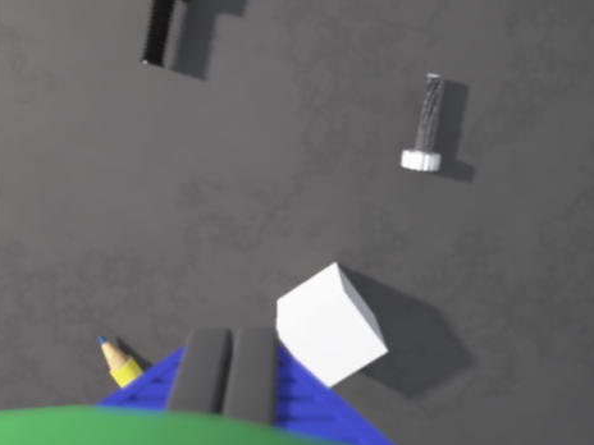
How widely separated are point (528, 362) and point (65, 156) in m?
0.218

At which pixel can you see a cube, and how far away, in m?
(329, 326), 0.200 m

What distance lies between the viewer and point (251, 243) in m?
0.222

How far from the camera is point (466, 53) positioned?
0.203 m

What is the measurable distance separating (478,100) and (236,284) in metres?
0.124

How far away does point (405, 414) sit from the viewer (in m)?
0.247

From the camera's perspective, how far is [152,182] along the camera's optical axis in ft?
0.702

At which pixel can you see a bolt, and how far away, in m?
(425, 131), 0.201 m

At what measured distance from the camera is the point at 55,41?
19.8 centimetres

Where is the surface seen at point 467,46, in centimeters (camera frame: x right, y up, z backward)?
(6.6, 6.8, -20.2)

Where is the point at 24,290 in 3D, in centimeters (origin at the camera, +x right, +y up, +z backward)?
(-11.8, -3.0, -22.6)

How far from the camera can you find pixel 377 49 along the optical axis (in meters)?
0.202

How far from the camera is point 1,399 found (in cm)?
24.0

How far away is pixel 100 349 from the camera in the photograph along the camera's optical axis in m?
0.235
